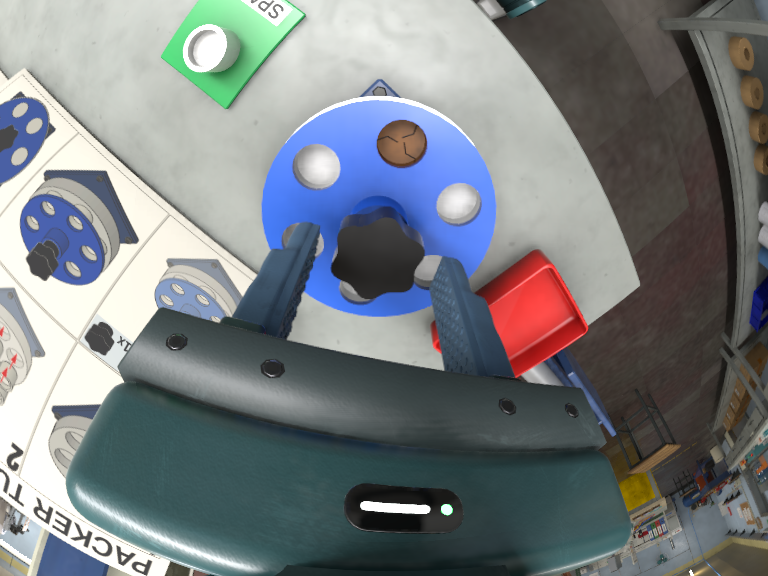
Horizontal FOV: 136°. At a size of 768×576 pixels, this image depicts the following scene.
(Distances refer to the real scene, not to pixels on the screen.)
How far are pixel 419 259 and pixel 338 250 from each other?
0.037 meters

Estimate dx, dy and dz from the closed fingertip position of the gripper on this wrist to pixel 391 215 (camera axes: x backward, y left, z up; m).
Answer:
(0.013, -0.006, 0.017)

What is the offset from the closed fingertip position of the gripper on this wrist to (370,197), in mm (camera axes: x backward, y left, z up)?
(-22, 4, 36)

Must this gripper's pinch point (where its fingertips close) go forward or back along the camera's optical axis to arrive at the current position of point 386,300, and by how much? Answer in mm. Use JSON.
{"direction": "forward", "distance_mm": 65}

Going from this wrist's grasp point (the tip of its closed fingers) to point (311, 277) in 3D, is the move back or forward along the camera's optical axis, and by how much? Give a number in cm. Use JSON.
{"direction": "forward", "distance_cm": 5.4}

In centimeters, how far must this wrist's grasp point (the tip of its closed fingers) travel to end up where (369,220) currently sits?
1.9

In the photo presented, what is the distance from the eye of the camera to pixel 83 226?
0.179 metres

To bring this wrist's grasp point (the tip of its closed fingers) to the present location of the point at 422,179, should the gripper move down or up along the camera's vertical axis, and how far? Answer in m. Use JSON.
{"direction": "up", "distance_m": 0.045}

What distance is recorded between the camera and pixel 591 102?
0.870 m

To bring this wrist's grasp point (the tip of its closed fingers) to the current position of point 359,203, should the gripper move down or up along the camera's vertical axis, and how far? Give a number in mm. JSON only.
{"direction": "up", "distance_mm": 32}

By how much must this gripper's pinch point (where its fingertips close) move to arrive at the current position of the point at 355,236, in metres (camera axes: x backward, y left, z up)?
(0.011, 0.010, 0.009)

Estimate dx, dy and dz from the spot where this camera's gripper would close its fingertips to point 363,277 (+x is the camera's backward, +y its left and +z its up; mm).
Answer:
(-2, 7, -9)

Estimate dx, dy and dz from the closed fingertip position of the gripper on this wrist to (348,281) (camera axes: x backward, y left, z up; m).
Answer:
(-0.003, 0.014, -0.011)

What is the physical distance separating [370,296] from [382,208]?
1.71 inches

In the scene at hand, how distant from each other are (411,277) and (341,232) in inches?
1.56

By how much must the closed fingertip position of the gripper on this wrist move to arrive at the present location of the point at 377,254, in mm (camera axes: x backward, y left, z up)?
(5, 0, 1)

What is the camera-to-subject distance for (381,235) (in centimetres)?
14.1

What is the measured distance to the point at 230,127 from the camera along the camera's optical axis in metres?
0.204

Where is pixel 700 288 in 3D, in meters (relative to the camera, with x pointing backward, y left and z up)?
(-1.341, -1.988, -0.003)

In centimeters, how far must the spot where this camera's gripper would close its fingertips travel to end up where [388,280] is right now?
1.2
